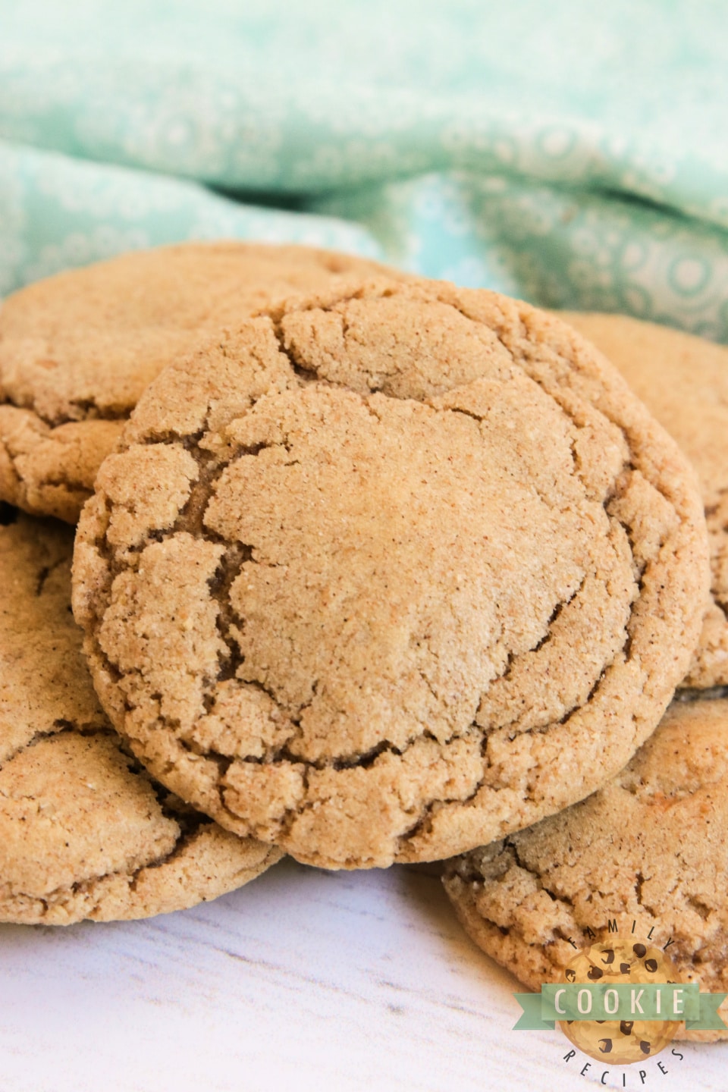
Q: For my lab report, what is the width of the round cookie at (389, 573)? Round it. Write numbers in words.
A: Eight centimetres
Q: Estimate how far from the lens the round cookie at (389, 573) is. Round it. Write numbers in words.
A: Eighteen centimetres
